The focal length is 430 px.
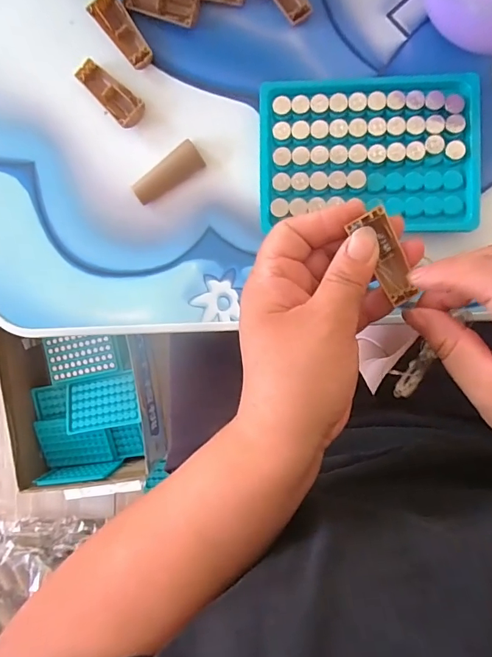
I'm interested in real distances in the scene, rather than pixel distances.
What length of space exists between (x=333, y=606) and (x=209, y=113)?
0.928 feet

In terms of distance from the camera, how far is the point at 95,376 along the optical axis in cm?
76.9

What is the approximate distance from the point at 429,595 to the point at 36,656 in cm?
19.7

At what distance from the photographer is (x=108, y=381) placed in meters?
0.77

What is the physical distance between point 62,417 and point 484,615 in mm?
745

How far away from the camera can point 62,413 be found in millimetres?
775

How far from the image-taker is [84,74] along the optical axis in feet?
0.93

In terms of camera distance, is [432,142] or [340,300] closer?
[340,300]

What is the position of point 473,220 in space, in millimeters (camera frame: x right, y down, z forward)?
(138, -65, 263)

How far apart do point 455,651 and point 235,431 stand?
0.378 ft

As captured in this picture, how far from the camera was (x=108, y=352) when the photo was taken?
0.76 meters

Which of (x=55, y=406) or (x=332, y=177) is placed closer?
(x=332, y=177)

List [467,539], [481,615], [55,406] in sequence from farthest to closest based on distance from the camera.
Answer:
[55,406] → [467,539] → [481,615]

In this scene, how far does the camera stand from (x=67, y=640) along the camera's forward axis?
213 millimetres

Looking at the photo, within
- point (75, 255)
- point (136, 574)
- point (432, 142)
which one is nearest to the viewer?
point (136, 574)

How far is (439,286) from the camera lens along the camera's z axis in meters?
0.19

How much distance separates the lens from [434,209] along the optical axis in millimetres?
267

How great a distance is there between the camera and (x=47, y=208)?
0.969 ft

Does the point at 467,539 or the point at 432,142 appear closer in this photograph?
the point at 467,539

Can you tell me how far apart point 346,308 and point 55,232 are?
207mm

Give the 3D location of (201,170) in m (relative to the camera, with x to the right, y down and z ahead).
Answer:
(-0.029, -0.104, 0.286)

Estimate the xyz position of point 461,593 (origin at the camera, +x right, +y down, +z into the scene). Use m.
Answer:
(0.083, 0.102, 0.167)

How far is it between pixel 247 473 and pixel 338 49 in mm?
268
